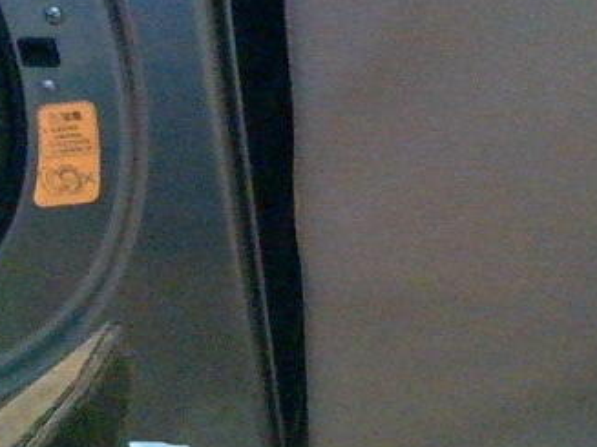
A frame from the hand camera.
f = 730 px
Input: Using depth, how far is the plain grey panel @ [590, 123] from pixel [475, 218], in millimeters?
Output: 74
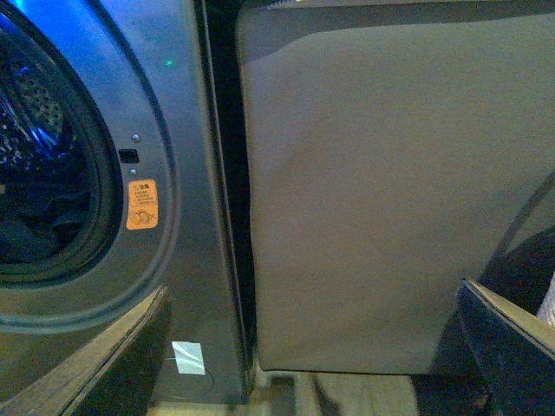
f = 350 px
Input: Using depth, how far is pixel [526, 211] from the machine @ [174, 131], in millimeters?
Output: 339
